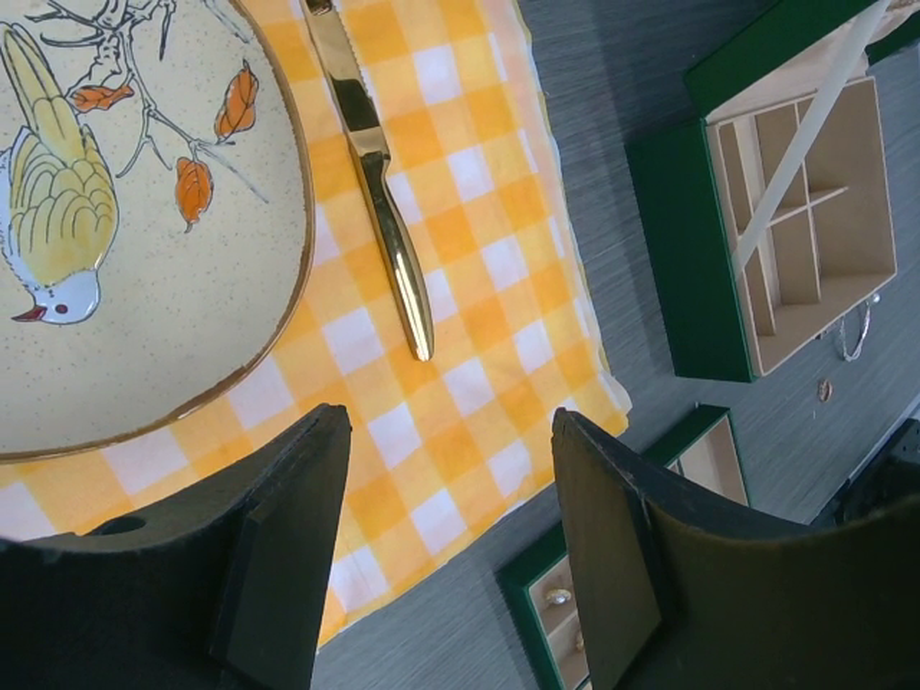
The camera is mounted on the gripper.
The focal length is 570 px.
Input: Pick false or true: in the wrist camera view, the gripper is to the right of the gold knife seen at (360, 118).
[A] false [B] true
Output: B
Input: Reading the photo right to left like a line of Arabic text, do you come to the plate seen at (158, 194) after or before the photo's centre?
[A] before [B] after
Output: B
